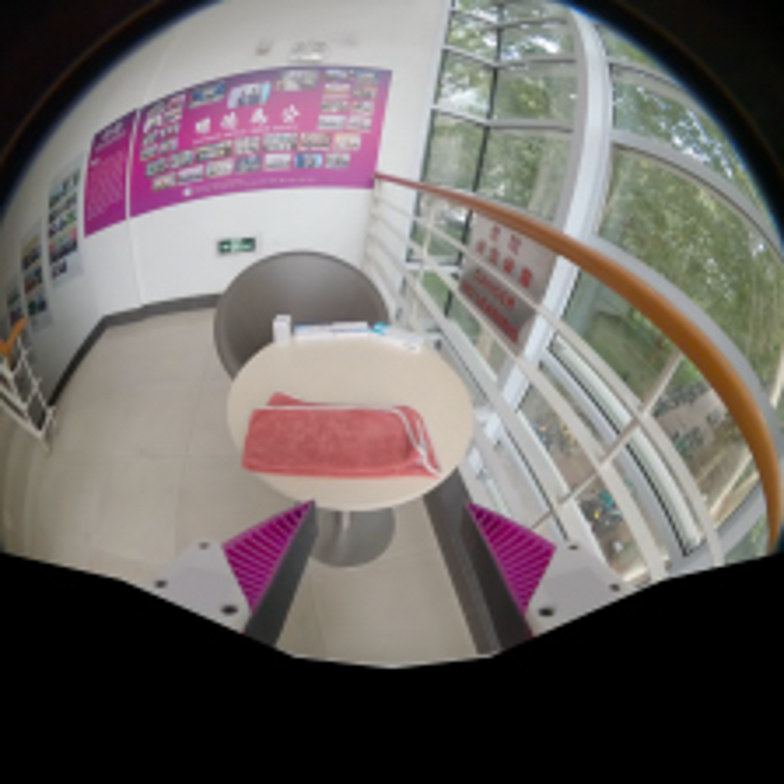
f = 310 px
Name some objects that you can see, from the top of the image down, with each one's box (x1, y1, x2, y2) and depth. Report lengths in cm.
- green exit sign: [217, 238, 256, 256]; 208.9 cm
- gray chair: [214, 252, 388, 378]; 136.0 cm
- small white box: [273, 315, 290, 343]; 79.5 cm
- red towel: [242, 392, 441, 480]; 56.8 cm

